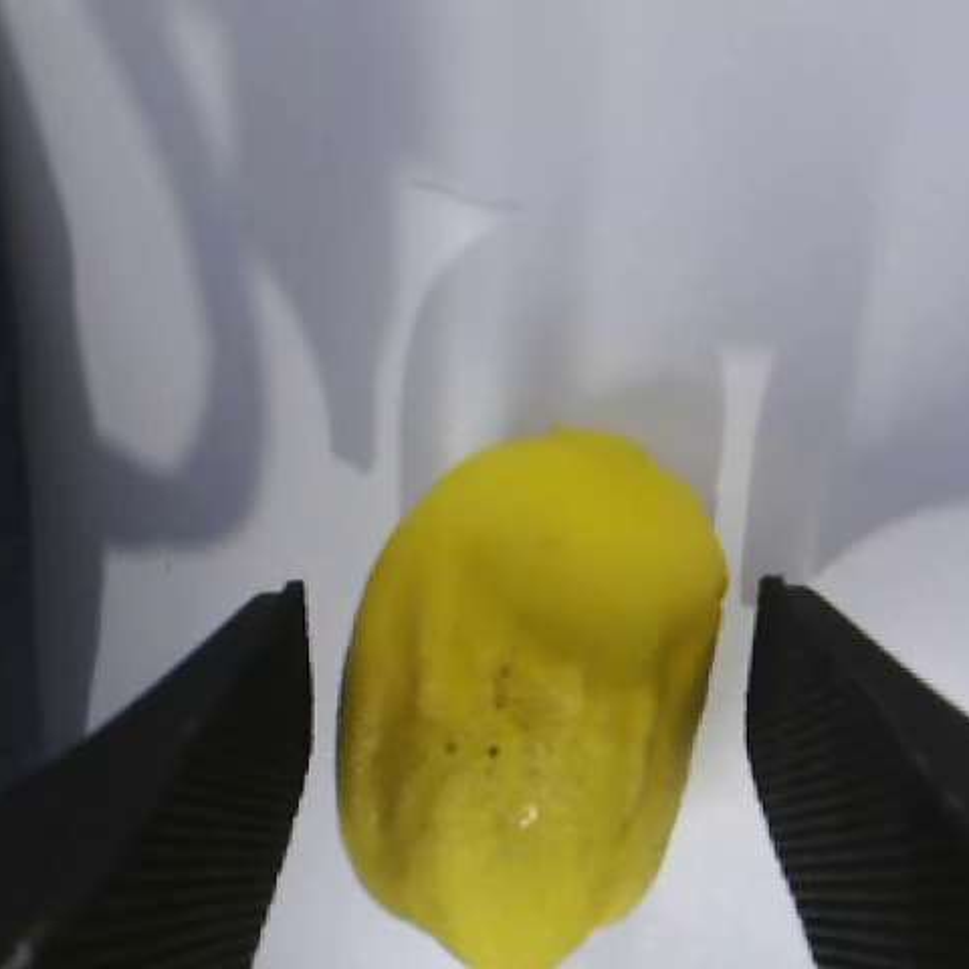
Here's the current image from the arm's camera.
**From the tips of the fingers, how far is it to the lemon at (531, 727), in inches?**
Around 0.8 inches, I'd say.

